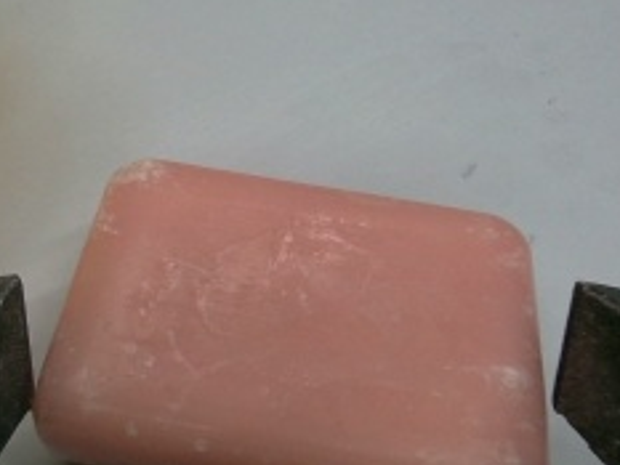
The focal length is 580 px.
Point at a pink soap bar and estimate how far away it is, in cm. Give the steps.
Pixel: (296, 341)
Opposite edges: (67, 298), (543, 388)
Size in pixels = √((543 - 67)² + (388 - 298)²) = 484 px
Real size ≈ 7.0 cm
Distance from the camera = focal length · real size / size in pixels = 580 · 7.0 / 484 = 8.4 cm
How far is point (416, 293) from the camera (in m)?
0.091
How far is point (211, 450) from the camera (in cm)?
8.1
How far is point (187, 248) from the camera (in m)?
0.093
